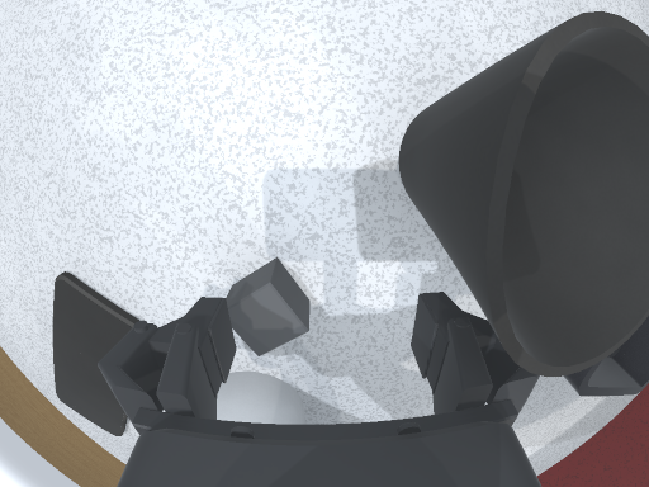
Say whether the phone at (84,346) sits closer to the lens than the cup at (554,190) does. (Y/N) N
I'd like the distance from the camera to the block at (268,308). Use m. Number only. 0.117
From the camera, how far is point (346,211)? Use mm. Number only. 133
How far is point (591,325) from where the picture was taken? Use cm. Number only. 6.1
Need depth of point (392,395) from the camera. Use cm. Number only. 17.3
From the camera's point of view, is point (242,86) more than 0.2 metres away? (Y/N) N
